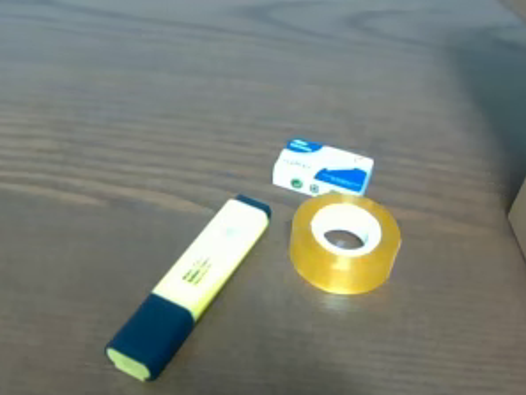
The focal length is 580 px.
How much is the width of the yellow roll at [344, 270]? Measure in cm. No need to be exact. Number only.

5

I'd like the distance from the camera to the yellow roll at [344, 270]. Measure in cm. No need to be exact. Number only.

28

